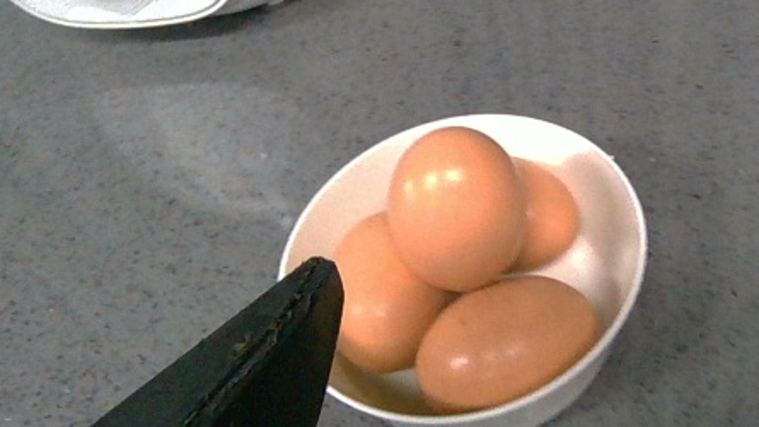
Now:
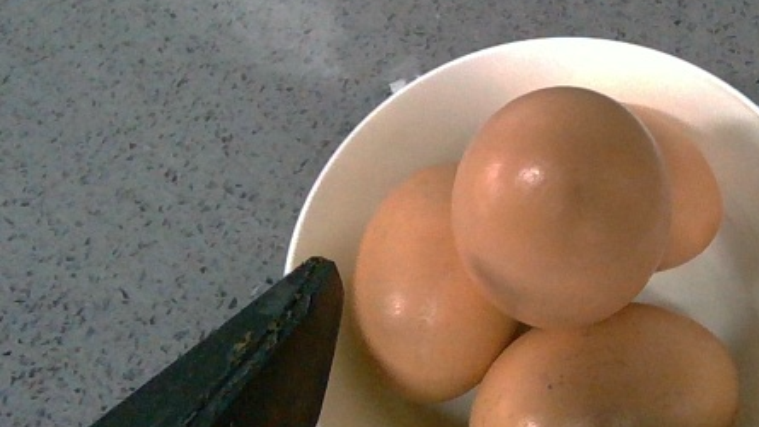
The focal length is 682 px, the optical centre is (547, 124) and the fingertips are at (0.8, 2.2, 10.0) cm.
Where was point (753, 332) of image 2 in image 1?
[610, 295]
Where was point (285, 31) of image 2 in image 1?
[252, 154]
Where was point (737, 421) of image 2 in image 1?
[594, 339]
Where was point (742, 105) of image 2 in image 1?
[579, 142]
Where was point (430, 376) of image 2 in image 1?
[387, 345]
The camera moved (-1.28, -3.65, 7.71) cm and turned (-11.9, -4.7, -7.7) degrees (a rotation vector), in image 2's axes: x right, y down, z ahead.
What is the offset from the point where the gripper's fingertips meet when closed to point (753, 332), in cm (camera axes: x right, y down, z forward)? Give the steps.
Match in image 1: (610, 295)
Lens distortion: small
With the camera's turn undone = (610, 295) rotated by (11.9, 4.7, 7.7) degrees = (650, 162)
Parallax in y = 162 - 332 = -170 px
Pixels from centre = 162 - 124 = 38 px
Depth = (focal length * move down - pixels from centre * move ahead) / parallax = (682 * (-3.65) - 38 * 7.71) / (-170) = (-2489.3 - 292.98) / (-170) = -2782.28 / (-170) = 16.4 cm
Right of the camera = (x - centre x) * depth / focal length = (753 - 547) * 16.4 / 682 = 5.0 cm
Down from the camera = (y - centre y) * depth / focal length = (332 - 124) * 16.4 / 682 = 5.0 cm
Offset = (right, down, depth) - fingertips = (5.0, 5.0, 16.4) - (0.8, 2.2, 10.0) = (4.2, 2.8, 6.4) cm
Between the fingers? no
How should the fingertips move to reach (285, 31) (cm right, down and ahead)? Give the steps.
Match in image 1: (252, 154)
Lens distortion: small
With the camera's turn undone = (252, 154) rotated by (11.9, 4.7, 7.7) degrees = (320, -23)
Parallax in y = -23 - 31 = -54 px
Pixels from centre = -23 - 124 = -147 px
Depth = (focal length * move down - pixels from centre * move ahead) / parallax = (682 * (-3.65) - (-147) * 7.71) / (-54) = (-2489.3 - (-1133.37)) / (-54) = -1355.93 / (-54) = 25.1 cm
Right of the camera = (x - centre x) * depth / focal length = (285 - 547) * 25.1 / 682 = -9.6 cm
Down from the camera = (y - centre y) * depth / focal length = (31 - 124) * 25.1 / 682 = -3.4 cm
Offset = (right, down, depth) - fingertips = (-9.6, -3.4, 25.1) - (0.8, 2.2, 10.0) = (-10.4, -5.6, 15.1) cm
Between the fingers? no
